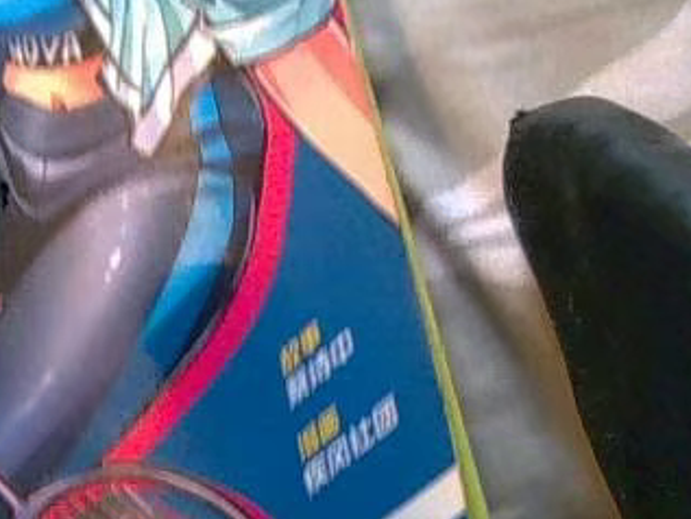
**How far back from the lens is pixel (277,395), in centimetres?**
10.5 centimetres

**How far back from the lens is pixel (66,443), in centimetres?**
11.2 centimetres

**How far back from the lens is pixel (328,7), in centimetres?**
11.6 centimetres

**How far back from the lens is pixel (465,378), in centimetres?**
10.8 centimetres

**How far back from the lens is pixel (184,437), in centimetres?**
10.7 centimetres

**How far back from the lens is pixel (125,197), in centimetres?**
11.8 centimetres

